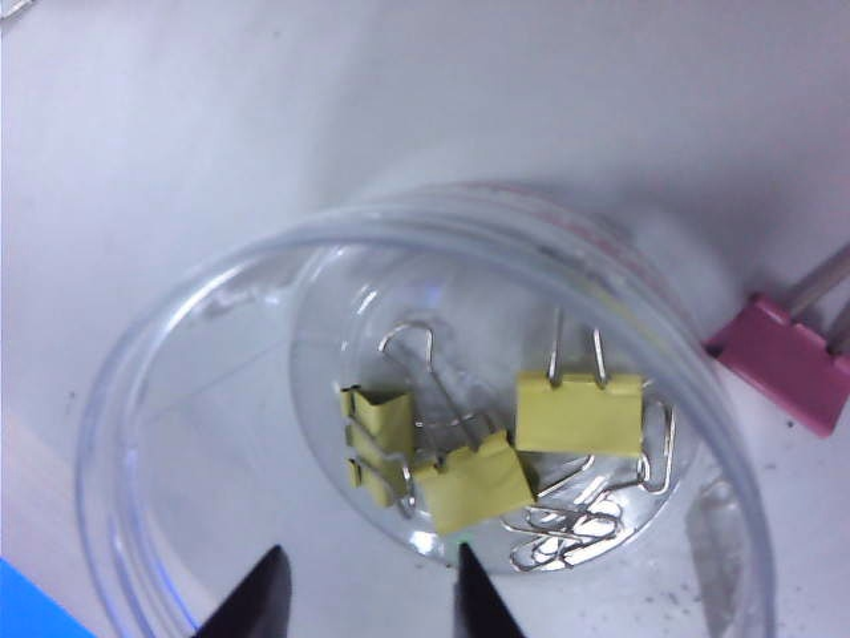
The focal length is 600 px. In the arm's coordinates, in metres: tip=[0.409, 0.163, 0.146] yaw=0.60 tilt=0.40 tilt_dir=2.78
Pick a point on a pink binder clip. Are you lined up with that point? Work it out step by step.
Pink binder clip: at (798, 366)
Spot straight below the gripper: (452, 422)
Gap right in the picture ~ 0.070 m
Gap up in the picture ~ 0.024 m
Picture right, in the arm's axes = (cos(yaw), sin(yaw)) = (cos(0.60), sin(0.60)) = (0.825, 0.565)
Picture up, in the arm's axes = (-sin(yaw), cos(yaw)) = (-0.565, 0.825)
Move = gap right * picture right + gap up * picture up = 0.070 * (0.825, 0.565) + 0.024 * (-0.565, 0.825) = (0.044, 0.059) m
Goal = tip + move = (0.409, 0.163) + (0.044, 0.059) = (0.453, 0.222) m
Length of the move = sqrt(0.044**2 + 0.059**2) = 0.074 m
Lined up (within 0.02 m)? 0.074 >= 0.02, so no
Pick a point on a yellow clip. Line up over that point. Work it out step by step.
Yellow clip: at (482, 484)
Spot straight below the gripper: (452, 422)
Gap right in the picture ~ 0.009 m
Gap up in the picture ~ -0.011 m
Picture right, in the arm's axes = (cos(yaw), sin(yaw)) = (cos(0.60), sin(0.60)) = (0.825, 0.565)
Picture up, in the arm's axes = (-sin(yaw), cos(yaw)) = (-0.565, 0.825)
Move = gap right * picture right + gap up * picture up = 0.009 * (0.825, 0.565) + (-0.011) * (-0.565, 0.825) = (0.014, -0.004) m
Goal = tip + move = (0.409, 0.163) + (0.014, -0.004) = (0.423, 0.159) m
Length of the move = sqrt(0.014**2 + (-0.004)**2) = 0.015 m
Lined up to begin with (within 0.02 m)? 0.015 < 0.02, so yes
